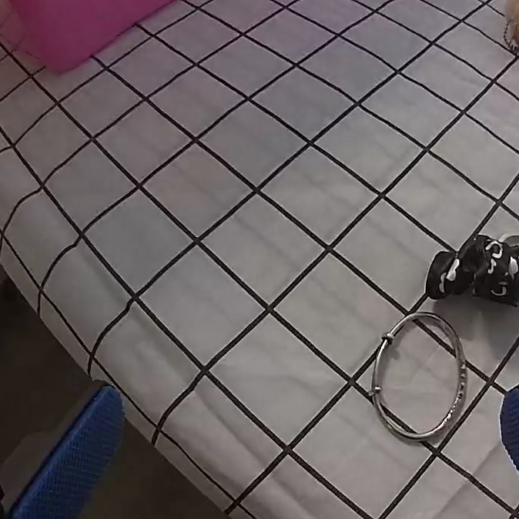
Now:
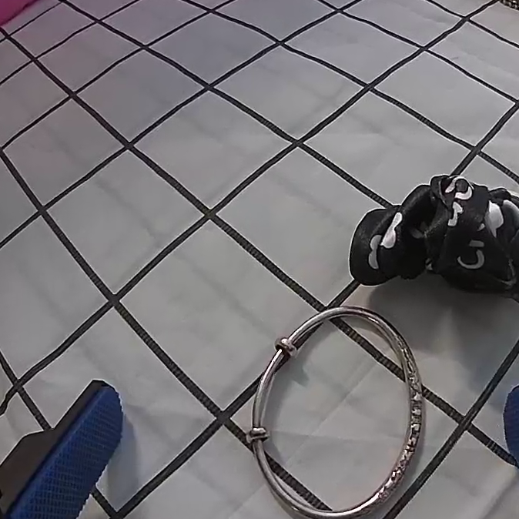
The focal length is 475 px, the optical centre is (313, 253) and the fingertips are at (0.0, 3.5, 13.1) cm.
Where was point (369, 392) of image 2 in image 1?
[435, 363]
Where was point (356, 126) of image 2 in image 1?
[419, 182]
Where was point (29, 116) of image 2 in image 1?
[159, 156]
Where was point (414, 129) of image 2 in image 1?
[459, 185]
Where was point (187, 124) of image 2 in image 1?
[298, 175]
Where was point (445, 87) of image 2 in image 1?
[479, 148]
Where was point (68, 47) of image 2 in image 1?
[175, 89]
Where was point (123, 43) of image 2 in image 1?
[227, 92]
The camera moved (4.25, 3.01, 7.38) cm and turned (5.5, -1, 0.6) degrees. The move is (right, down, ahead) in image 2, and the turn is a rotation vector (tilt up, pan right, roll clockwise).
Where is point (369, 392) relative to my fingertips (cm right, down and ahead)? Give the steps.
Same point in image 1: (435, 363)
Lens distortion: too large to triangulate
Depth by eye: about 11.6 cm
Right of the camera = (x - centre x) * depth / focal length = (369 - 313) * 11.6 / 475 = 1.4 cm
Down from the camera = (y - centre y) * depth / focal length = (392 - 253) * 11.6 / 475 = 3.4 cm
From the fingertips = (right, down, depth) - fingertips = (1.4, 3.4, 11.6) - (0.0, 3.5, 13.1) = (1.4, -0.1, -1.5) cm
Between the fingers? yes
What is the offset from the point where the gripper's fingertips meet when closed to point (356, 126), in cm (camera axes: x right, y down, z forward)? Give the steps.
Same point in image 1: (419, 182)
Lens distortion: small
With the camera's turn undone = (419, 182) rotated by (-5.5, 1, -0.6) degrees = (426, 227)
Disparity in y = 227 - 126 = 101 px
Pixels from centre = 227 - 253 = -26 px
Depth = (focal length * move down - pixels from centre * move ahead) / disparity = (475 * 3.01 - (-26) * 7.38) / 101 = (1429.75 - (-191.88)) / 101 = 1621.63 / 101 = 16.1 cm
Right of the camera = (x - centre x) * depth / focal length = (356 - 313) * 16.1 / 475 = 1.5 cm
Down from the camera = (y - centre y) * depth / focal length = (126 - 253) * 16.1 / 475 = -4.3 cm
From the fingertips = (right, down, depth) - fingertips = (1.5, -4.3, 16.1) - (0.0, 3.5, 13.1) = (1.5, -7.8, 3.0) cm
Between the fingers? no
